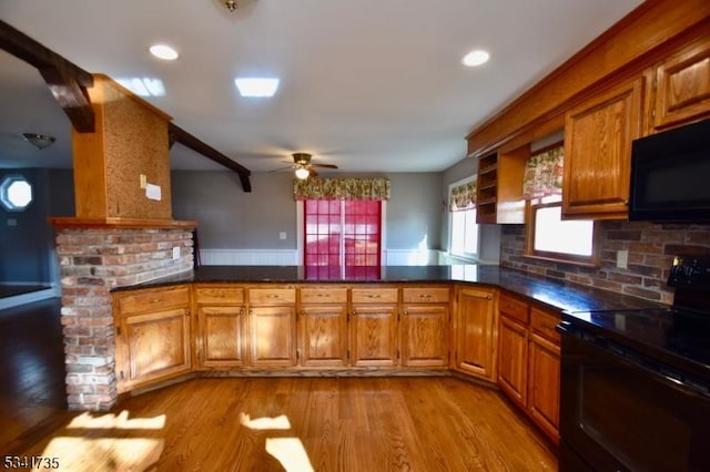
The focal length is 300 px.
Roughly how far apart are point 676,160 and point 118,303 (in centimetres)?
337

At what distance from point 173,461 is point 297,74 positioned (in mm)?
2477

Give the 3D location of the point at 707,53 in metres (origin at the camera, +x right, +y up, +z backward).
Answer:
(1.41, 0.73, -1.22)

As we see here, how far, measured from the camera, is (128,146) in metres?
2.41

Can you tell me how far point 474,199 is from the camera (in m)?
4.07

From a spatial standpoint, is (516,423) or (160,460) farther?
(516,423)

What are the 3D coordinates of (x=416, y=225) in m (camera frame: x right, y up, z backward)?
(1.16, 0.20, -5.75)

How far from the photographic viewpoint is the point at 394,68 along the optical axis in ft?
6.39

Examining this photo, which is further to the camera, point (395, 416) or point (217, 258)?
point (217, 258)

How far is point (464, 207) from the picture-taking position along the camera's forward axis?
14.5 ft

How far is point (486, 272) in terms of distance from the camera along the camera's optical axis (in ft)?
9.91

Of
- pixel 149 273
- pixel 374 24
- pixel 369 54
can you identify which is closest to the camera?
pixel 374 24

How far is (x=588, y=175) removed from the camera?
1803mm

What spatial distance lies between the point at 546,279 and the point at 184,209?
19.0 feet

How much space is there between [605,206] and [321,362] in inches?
92.3

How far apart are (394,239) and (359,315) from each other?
10.6 ft

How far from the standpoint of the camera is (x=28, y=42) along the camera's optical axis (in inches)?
64.3

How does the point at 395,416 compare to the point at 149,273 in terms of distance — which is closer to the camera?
the point at 395,416

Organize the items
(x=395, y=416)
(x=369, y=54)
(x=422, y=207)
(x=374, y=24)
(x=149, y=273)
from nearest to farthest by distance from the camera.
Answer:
(x=374, y=24) < (x=369, y=54) < (x=395, y=416) < (x=149, y=273) < (x=422, y=207)

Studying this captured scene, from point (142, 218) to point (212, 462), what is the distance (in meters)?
1.92

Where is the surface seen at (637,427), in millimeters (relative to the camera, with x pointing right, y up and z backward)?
(1026, -695, -1104)

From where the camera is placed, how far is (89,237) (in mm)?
2201

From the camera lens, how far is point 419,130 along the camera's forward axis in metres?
3.22
